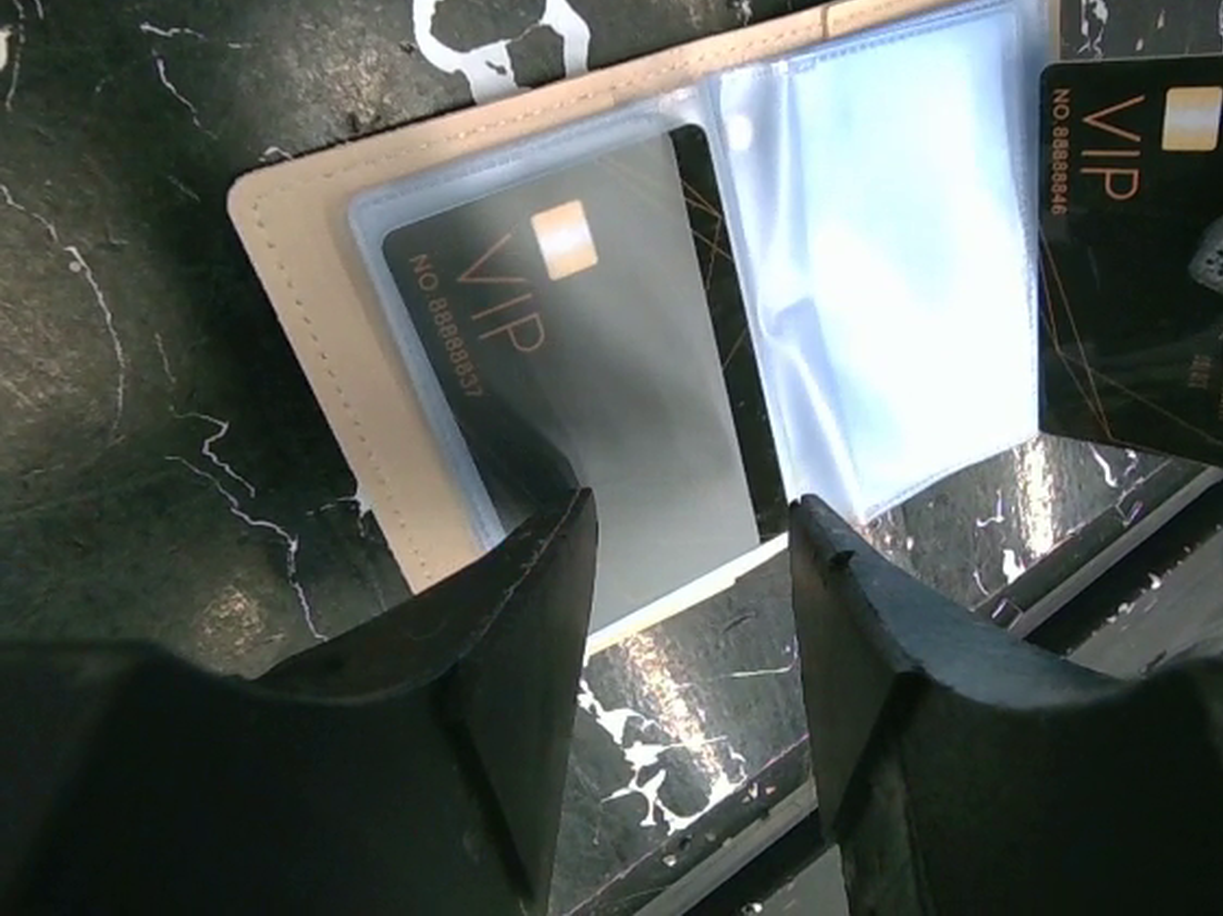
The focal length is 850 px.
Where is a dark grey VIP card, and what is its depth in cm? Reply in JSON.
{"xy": [573, 296], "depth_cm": 14.2}
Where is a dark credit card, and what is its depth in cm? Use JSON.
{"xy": [1158, 144], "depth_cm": 15.0}
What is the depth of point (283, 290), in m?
0.124
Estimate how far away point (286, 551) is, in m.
0.137
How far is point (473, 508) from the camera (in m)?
0.149
